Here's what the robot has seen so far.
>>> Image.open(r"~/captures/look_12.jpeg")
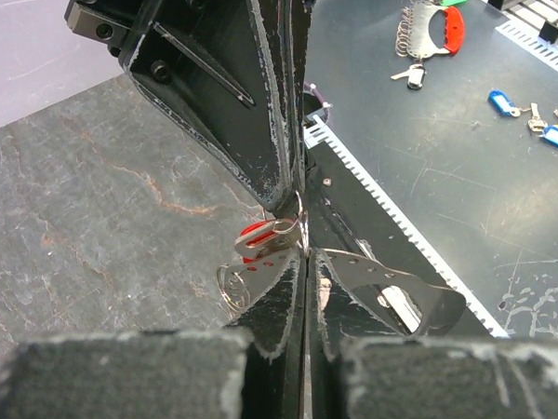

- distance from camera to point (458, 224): 18.0 inches
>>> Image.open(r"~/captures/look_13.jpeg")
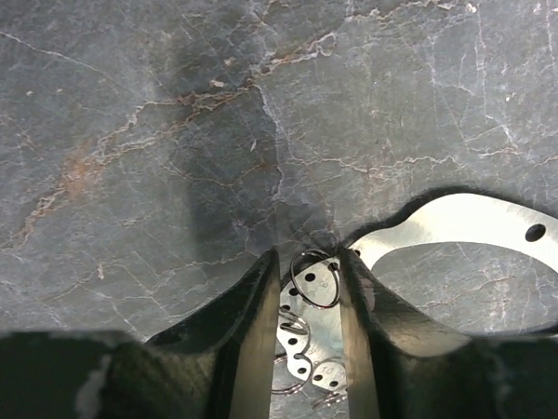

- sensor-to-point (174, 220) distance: 5.5 inches
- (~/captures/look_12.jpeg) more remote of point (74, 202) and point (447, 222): point (74, 202)
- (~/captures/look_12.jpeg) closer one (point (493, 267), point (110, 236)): point (493, 267)
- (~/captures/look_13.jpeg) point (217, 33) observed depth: 4.5 inches
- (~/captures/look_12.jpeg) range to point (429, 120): 21.4 inches
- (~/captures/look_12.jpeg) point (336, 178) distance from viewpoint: 20.4 inches
